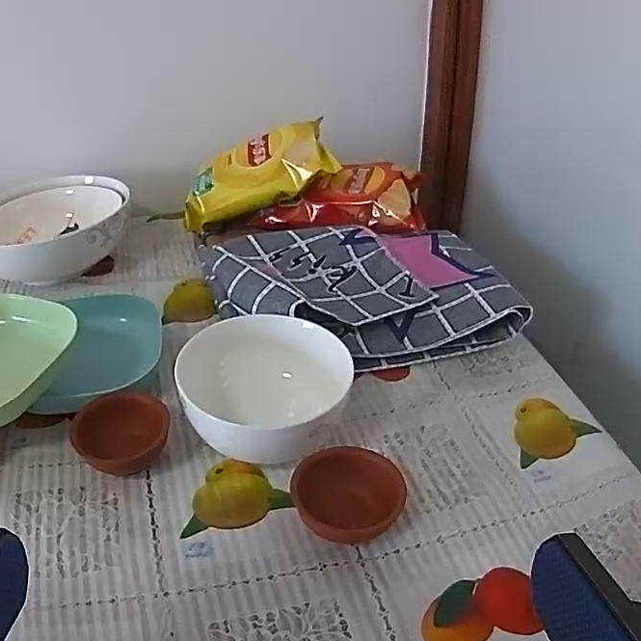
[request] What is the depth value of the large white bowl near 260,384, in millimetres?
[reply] ~443 millimetres
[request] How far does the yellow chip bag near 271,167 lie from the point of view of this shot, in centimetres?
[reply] ~62.6 centimetres
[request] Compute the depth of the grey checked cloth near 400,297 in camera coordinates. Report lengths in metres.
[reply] ~0.527 metres
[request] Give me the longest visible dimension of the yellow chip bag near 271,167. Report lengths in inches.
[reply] ~6.5 inches
